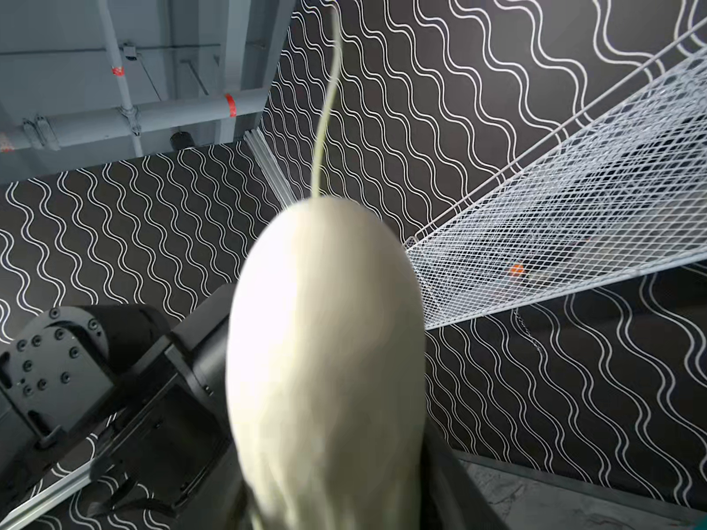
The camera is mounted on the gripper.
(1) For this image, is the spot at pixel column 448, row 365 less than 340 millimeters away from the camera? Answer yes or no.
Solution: no
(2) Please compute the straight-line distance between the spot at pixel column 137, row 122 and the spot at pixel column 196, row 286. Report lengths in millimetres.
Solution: 2002 millimeters
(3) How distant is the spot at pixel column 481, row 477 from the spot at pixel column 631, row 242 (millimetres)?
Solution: 521 millimeters
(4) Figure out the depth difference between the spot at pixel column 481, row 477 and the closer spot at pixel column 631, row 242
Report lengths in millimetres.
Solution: 349 millimeters
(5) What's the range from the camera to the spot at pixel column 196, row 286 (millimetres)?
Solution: 680 millimeters
